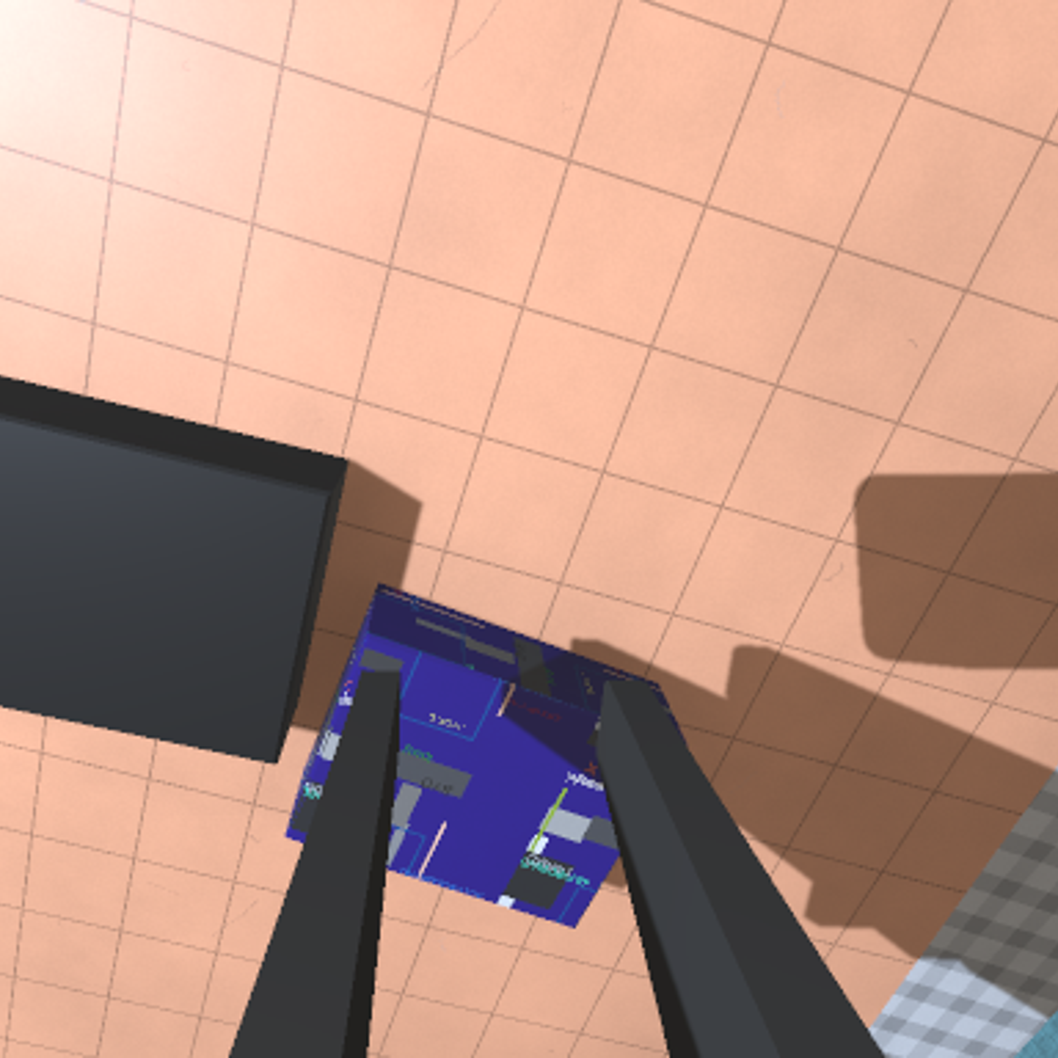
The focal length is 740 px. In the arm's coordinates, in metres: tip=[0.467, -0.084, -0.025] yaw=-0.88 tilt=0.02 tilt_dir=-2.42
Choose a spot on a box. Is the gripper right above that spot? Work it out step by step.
Box: pixel (483, 759)
Where the gripper would land: (485, 562)
Gap right in the image ≈ 0.001 m
Gap up in the image ≈ -0.035 m
Image right, in the arm's axes = (cos(yaw), sin(yaw)) = (cos(-0.88), sin(-0.88)) = (0.637, -0.771)
Image up, in the arm's axes = (-sin(yaw), cos(yaw)) = (0.771, 0.637)
Move = gap right × image right + gap up × image up = 0.001 × (0.637, -0.771) + (-0.035) × (0.771, 0.637) = (-0.026, -0.023) m
Target = tip + move = (0.467, -0.084) + (-0.026, -0.023) = (0.441, -0.107) m
Distance to move = √((-0.026)² + (-0.023)²) = 0.035 m
Lined up (within 0.02 m)? 0.035 ≥ 0.02, so no
